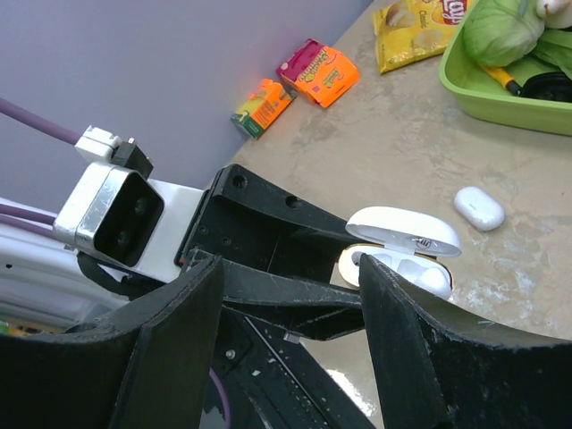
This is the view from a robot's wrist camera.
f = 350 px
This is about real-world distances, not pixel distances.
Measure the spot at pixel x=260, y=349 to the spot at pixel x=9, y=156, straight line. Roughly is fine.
51 centimeters
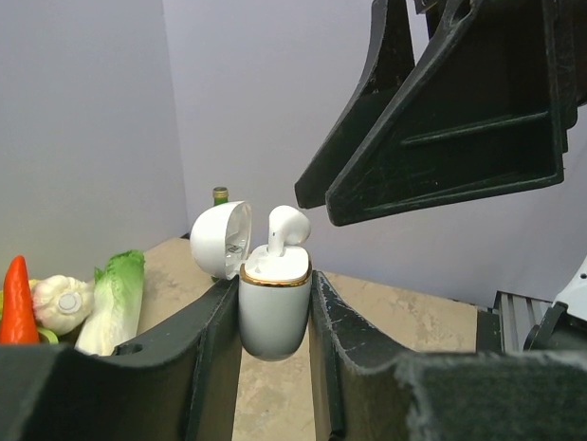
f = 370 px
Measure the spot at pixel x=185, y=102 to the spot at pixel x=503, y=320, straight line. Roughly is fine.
78 centimeters
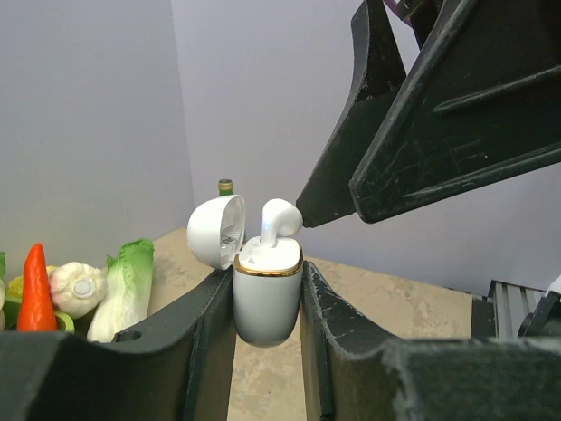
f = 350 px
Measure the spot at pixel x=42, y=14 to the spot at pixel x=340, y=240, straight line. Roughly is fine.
68 centimeters
